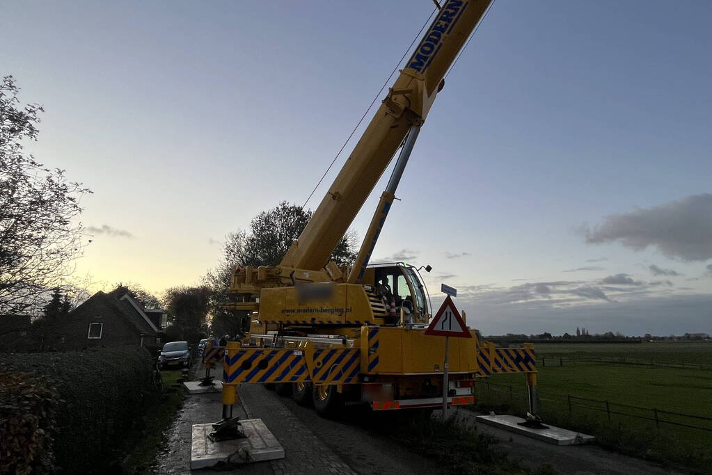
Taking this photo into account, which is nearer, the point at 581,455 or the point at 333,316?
the point at 581,455

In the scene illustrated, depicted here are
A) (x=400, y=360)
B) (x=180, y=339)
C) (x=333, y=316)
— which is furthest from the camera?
(x=180, y=339)

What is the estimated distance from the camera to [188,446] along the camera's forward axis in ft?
24.8

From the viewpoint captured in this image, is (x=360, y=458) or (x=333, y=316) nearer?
(x=360, y=458)

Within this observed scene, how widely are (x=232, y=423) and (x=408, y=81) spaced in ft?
25.6

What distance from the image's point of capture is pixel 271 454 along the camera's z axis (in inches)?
255

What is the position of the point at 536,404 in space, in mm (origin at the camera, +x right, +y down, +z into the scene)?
(3683, 3400, 8992)

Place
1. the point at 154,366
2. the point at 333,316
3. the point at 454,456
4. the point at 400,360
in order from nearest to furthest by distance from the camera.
the point at 454,456 < the point at 400,360 < the point at 333,316 < the point at 154,366

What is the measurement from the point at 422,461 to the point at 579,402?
12447 mm

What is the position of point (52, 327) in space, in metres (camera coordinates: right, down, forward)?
(-5.28, 1.58, 7.69)

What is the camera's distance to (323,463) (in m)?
6.32

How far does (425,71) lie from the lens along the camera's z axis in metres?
10.0

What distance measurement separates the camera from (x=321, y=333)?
969cm

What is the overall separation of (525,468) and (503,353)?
3579 millimetres

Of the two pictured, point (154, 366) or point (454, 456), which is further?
point (154, 366)

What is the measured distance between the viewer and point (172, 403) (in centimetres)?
1209

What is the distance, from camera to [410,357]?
7.64 m

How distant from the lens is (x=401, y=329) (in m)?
7.70

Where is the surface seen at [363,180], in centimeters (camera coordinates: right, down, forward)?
(18, -136, 1049)

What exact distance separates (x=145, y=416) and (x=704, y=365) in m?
56.5

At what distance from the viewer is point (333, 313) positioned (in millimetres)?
9023

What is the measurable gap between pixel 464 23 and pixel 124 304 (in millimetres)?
40057

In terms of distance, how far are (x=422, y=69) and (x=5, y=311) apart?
915 centimetres
